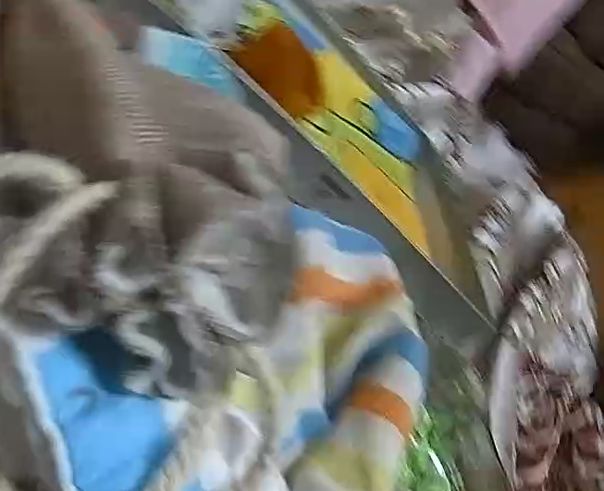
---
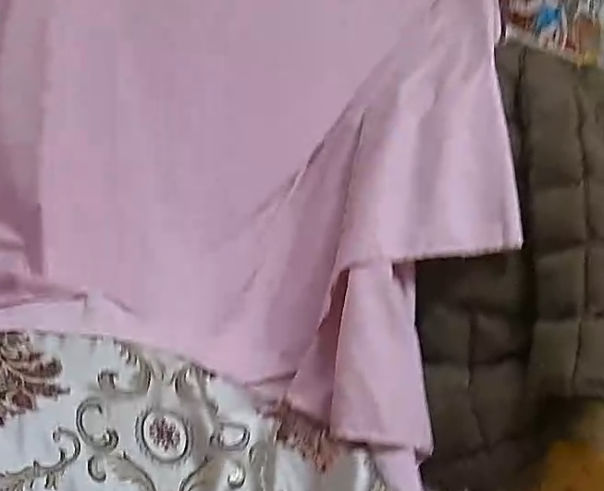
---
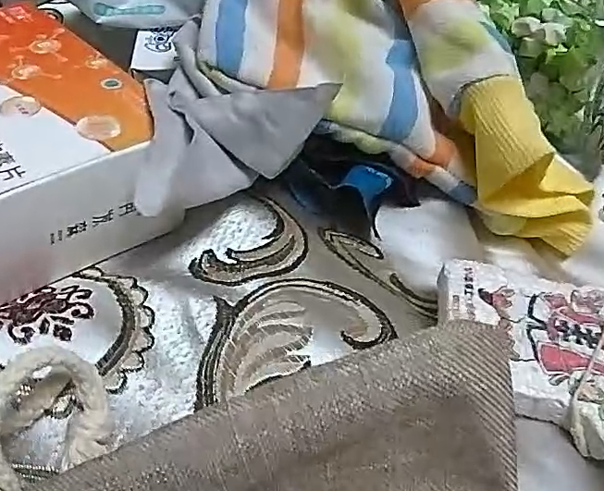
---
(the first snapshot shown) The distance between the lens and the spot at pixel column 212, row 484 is 0.129 m.
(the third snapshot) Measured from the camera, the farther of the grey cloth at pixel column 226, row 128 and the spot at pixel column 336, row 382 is the grey cloth at pixel column 226, row 128.
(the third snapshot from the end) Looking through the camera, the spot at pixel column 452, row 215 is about 0.603 m away.
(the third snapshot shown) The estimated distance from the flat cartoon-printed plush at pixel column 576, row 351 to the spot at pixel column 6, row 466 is 0.164 m.
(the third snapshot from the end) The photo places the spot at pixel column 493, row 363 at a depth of 0.518 m.
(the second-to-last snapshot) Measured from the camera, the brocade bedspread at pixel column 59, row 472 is 0.608 m away.
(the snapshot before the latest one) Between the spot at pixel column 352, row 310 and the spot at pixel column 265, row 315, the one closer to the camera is the spot at pixel column 352, row 310.
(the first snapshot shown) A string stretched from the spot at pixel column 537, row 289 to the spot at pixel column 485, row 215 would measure 0.087 m.
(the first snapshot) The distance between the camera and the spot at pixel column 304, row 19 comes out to 0.594 m.
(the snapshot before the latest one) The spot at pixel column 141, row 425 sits 0.705 m from the camera.
